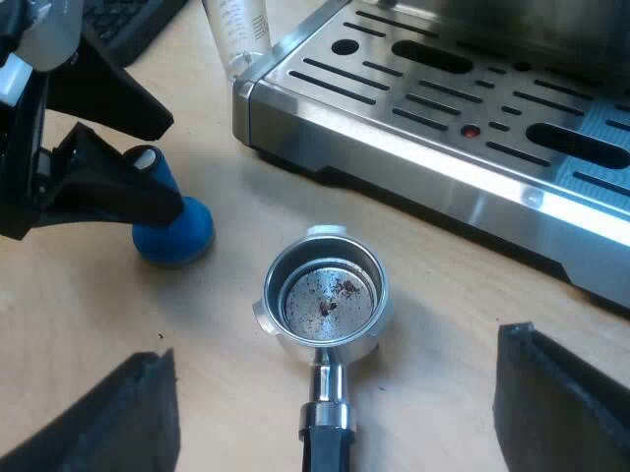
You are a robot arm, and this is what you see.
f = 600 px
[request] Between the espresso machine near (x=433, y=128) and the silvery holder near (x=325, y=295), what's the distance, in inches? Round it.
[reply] 5 in
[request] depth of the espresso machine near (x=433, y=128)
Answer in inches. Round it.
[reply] 14 in
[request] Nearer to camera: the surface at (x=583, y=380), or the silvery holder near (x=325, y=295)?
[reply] the surface at (x=583, y=380)
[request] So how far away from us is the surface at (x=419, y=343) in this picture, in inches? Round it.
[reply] 13 in
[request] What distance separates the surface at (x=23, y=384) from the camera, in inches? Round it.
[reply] 13 in
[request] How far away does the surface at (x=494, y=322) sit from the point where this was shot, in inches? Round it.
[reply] 13 in
